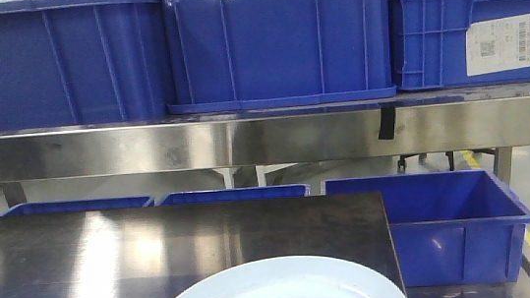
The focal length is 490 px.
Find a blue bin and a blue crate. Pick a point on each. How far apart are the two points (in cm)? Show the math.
Blue bin: at (248, 51), depth ≈ 73.5 cm
Blue crate: at (457, 221), depth ≈ 107.4 cm
Difference in the image plane ≈ 49.2 cm
Depth difference = 107.4 − 73.5 = 33.9 cm
Total distance = √(difference in the image plane² + depth difference²) = √(49.2² + 33.9²) = 59.7 cm
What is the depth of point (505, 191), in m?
1.17
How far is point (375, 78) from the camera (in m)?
0.74
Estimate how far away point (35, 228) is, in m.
0.59
